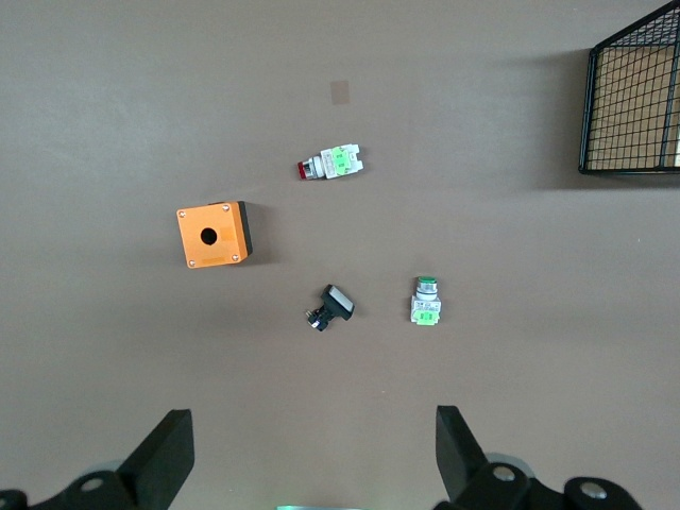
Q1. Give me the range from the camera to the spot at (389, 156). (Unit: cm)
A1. 55.5 centimetres

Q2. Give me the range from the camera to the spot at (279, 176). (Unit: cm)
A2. 56.6 centimetres

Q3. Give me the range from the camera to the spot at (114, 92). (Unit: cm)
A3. 55.1 centimetres

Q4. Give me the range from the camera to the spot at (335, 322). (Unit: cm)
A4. 60.5 centimetres

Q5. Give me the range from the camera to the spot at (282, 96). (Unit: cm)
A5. 54.5 centimetres

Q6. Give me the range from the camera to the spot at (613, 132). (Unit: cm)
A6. 53.2 centimetres

